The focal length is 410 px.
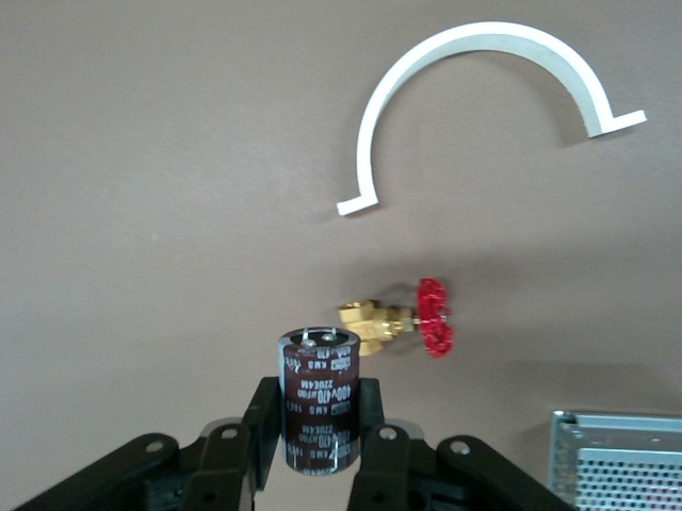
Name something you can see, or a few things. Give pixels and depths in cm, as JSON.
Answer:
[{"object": "dark brown electrolytic capacitor", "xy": [319, 373], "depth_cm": 13.6}]

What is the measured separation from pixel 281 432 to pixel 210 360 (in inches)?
7.18

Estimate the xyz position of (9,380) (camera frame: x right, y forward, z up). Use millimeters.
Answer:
(-269, 328, -97)

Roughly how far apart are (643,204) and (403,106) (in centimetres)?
17.6

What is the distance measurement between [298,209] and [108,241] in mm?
149

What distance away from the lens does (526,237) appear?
0.287 meters

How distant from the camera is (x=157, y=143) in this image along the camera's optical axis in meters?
0.302

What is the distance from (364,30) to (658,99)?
20.1 cm

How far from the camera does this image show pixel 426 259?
0.294 meters

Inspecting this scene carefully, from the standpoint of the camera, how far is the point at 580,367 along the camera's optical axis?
0.292 metres

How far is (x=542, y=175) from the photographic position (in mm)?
282

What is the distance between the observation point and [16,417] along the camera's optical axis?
1.085ft

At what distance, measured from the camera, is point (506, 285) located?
29.1 cm

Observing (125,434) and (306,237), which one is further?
(125,434)

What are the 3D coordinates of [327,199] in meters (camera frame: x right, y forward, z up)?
(-0.012, 0.296, 0.043)

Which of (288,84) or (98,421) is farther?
(98,421)

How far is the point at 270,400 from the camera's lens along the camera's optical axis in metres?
0.142

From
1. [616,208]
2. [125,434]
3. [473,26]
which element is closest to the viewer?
[473,26]
